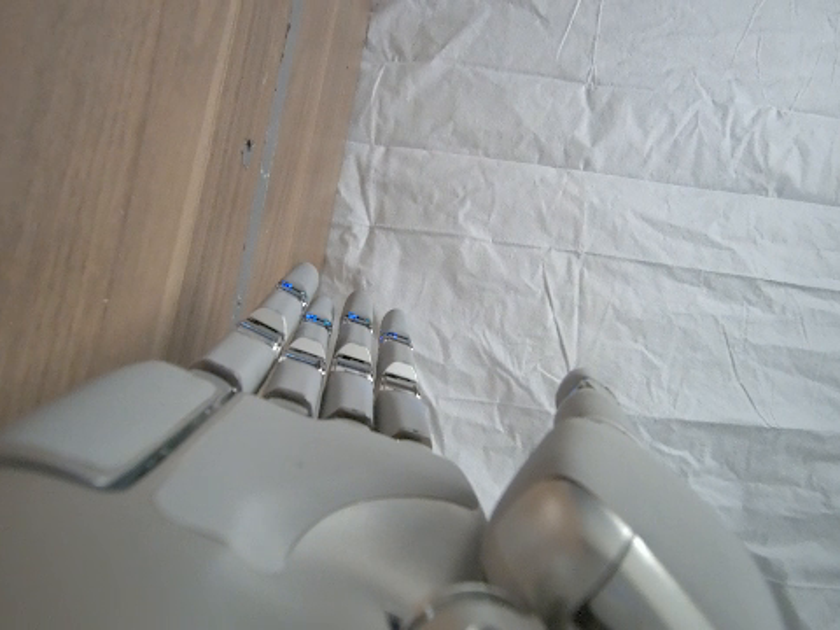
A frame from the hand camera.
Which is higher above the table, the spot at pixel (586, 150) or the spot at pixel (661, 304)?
the spot at pixel (661, 304)
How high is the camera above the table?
approximately 9.9 cm
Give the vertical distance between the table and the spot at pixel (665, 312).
approximately 48.2 cm
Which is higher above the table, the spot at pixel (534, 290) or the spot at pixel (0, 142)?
the spot at pixel (534, 290)
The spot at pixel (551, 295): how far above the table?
approximately 31.5 cm
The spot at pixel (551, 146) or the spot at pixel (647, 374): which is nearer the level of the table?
the spot at pixel (551, 146)
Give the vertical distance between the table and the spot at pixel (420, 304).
approximately 13.8 cm
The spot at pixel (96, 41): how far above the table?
approximately 0.0 cm
